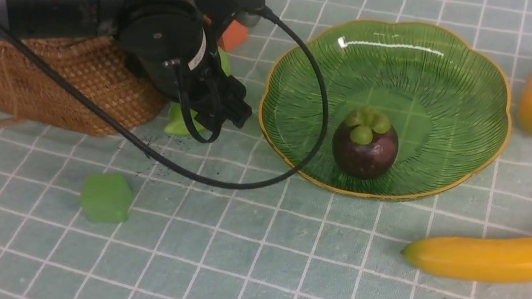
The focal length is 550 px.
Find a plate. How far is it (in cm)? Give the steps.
Location: (402, 68)
Edge pixels: (329, 106), (510, 117)
Span in pixels = sqrt((510 - 329)^2 + (117 - 106)^2) = 181 px
True span ≈ 18.7 cm
Depth = focal length * true span / span in pixels = 550 * 18.7 / 181 = 56.8 cm
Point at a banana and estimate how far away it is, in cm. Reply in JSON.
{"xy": [518, 259], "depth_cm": 45.4}
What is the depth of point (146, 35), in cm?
39.4
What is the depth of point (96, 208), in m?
0.532
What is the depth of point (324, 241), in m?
0.518
